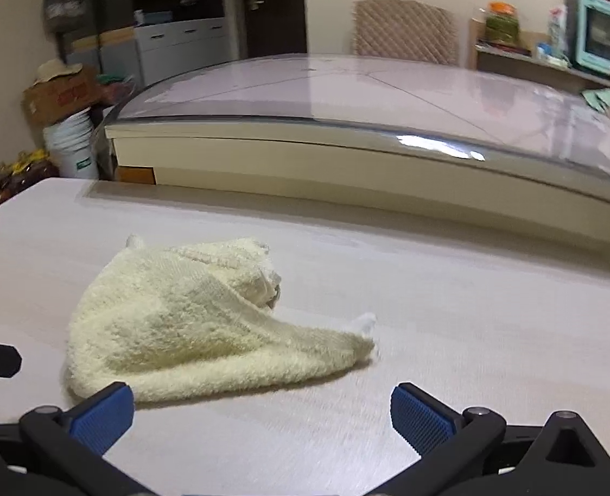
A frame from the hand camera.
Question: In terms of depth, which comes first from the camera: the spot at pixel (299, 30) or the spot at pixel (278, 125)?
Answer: the spot at pixel (278, 125)

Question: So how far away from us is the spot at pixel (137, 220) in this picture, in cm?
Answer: 43 cm

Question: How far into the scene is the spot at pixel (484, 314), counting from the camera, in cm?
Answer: 29 cm

